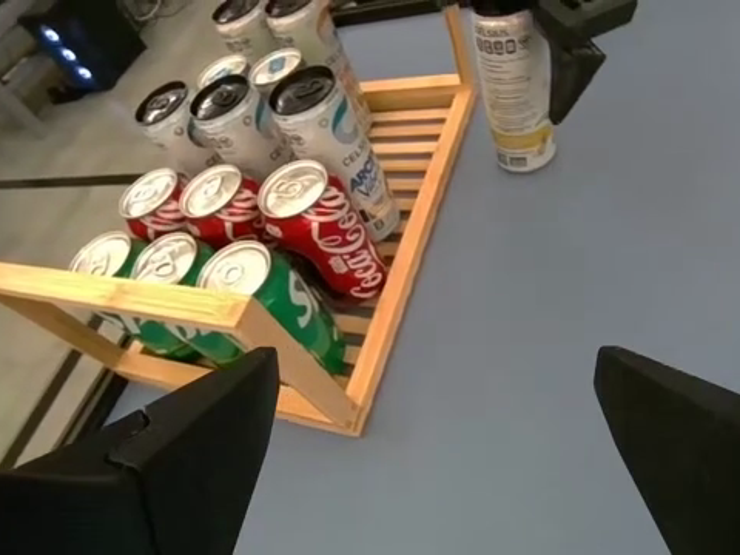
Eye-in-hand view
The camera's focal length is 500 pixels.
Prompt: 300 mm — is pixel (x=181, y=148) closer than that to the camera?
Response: no

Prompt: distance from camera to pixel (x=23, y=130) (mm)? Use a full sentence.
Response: From where the picture was taken, pixel (x=23, y=130) is about 3408 mm away.

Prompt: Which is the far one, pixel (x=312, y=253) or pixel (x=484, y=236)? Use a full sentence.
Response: Depth comparison of pixel (x=312, y=253) and pixel (x=484, y=236): the farther is pixel (x=484, y=236).

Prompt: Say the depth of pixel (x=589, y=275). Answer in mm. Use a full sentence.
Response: From the look of it, pixel (x=589, y=275) is 371 mm from the camera.

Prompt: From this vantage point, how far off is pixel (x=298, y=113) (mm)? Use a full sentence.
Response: Measured from the camera, pixel (x=298, y=113) is 340 mm away.

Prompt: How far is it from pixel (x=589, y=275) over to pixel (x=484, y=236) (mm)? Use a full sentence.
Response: Between pixel (x=589, y=275) and pixel (x=484, y=236), the distance is 93 mm.

